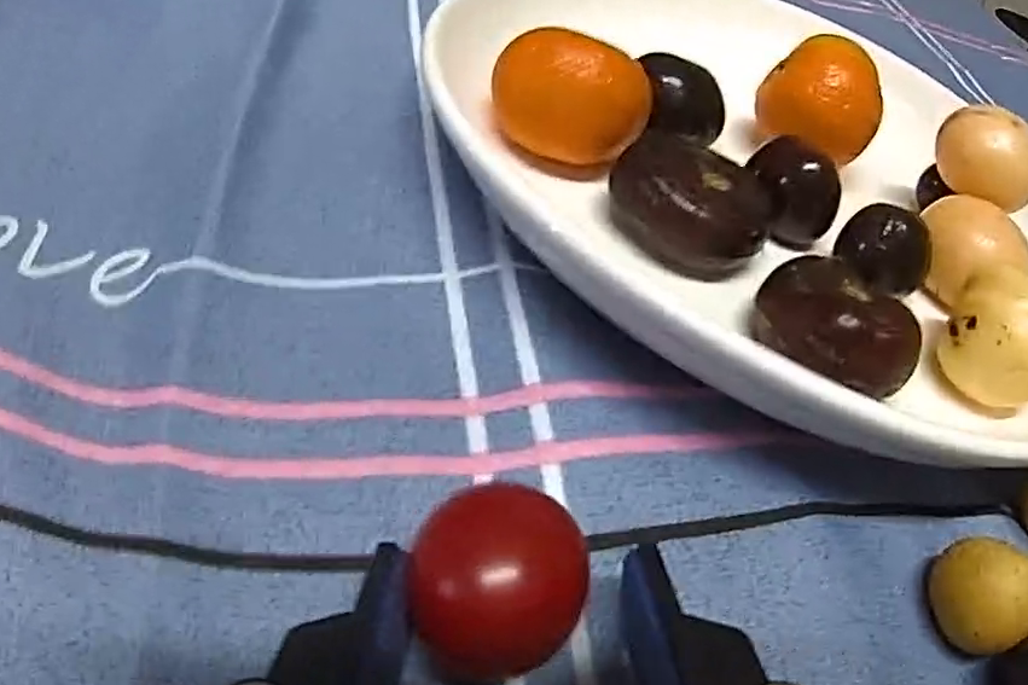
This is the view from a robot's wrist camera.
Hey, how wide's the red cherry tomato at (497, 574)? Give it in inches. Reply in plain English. To fit around the red cherry tomato at (497, 574), the fingers should spread 1.1 in.
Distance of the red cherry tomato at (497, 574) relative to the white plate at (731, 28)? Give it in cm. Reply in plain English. distance from the white plate at (731, 28) to the red cherry tomato at (497, 574) is roughly 27.4 cm
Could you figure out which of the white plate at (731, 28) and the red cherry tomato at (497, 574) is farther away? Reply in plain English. In this photo, of the white plate at (731, 28) and the red cherry tomato at (497, 574), the more distant one is the white plate.
